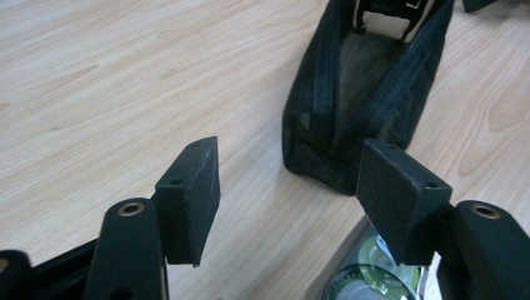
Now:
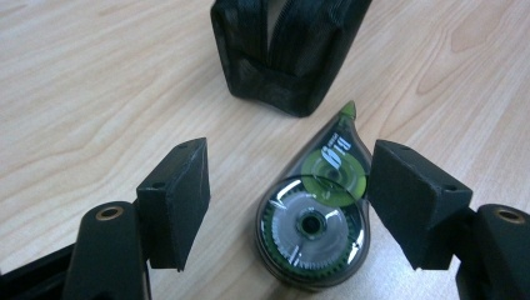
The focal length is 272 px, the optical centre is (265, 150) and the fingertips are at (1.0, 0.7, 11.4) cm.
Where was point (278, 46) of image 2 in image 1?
[343, 146]
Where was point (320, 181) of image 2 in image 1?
[377, 272]
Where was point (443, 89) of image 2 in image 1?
[484, 170]
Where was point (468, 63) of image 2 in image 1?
[507, 143]
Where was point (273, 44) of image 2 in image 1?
[339, 143]
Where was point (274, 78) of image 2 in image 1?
[329, 163]
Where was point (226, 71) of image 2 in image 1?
[285, 150]
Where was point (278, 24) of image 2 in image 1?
[346, 130]
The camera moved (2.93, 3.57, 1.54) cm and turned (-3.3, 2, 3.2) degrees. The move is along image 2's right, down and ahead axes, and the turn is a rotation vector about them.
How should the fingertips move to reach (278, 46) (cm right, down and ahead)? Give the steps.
Match in image 1: (343, 146)
Lens distortion: small
With the camera's turn undone = (343, 146) rotated by (3.3, -2, -3.2) degrees = (332, 126)
Parallax in y = 126 - 46 = 80 px
Pixels from centre = 126 - 150 = -24 px
Depth = (focal length · move down - pixels from centre · move ahead) / parallax = (272 · 3.57 - (-24) · 1.54) / 80 = (971.04 - (-36.96)) / 80 = 1008 / 80 = 12.6 cm
Right of the camera = (x - centre x) · depth / focal length = (278 - 265) · 12.6 / 272 = 0.6 cm
Down from the camera = (y - centre y) · depth / focal length = (46 - 150) · 12.6 / 272 = -4.8 cm
Offset = (right, down, depth) - fingertips = (0.6, -4.8, 12.6) - (1.0, 0.7, 11.4) = (-0.4, -5.5, 1.2) cm
Would the fingertips close on that exact spot? no
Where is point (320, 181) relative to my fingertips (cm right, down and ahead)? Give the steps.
Match in image 1: (377, 272)
Lens distortion: small
With the camera's turn undone = (377, 272) rotated by (3.3, -2, -3.2) degrees = (370, 246)
Parallax in y = 246 - 181 = 65 px
Pixels from centre = 246 - 150 = 96 px
Depth = (focal length · move down - pixels from centre · move ahead) / parallax = (272 · 3.57 - 96 · 1.54) / 65 = (971.04 - 147.84) / 65 = 823.2 / 65 = 12.7 cm
Right of the camera = (x - centre x) · depth / focal length = (320 - 265) · 12.7 / 272 = 2.6 cm
Down from the camera = (y - centre y) · depth / focal length = (181 - 150) · 12.7 / 272 = 1.4 cm
Offset = (right, down, depth) - fingertips = (2.6, 1.4, 12.7) - (1.0, 0.7, 11.4) = (1.6, 0.7, 1.3) cm
Would the fingertips close on that exact spot? maybe
